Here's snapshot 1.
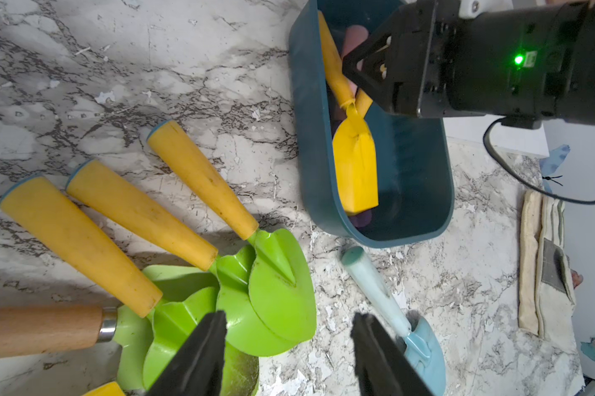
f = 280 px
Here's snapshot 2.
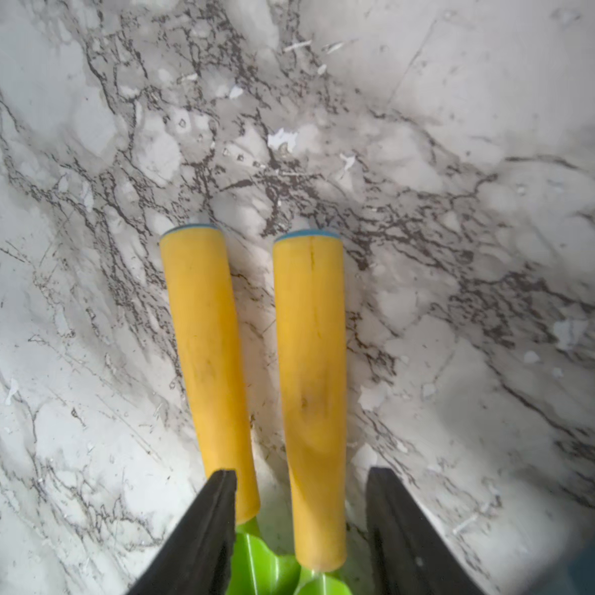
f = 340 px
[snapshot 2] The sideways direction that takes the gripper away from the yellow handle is right.
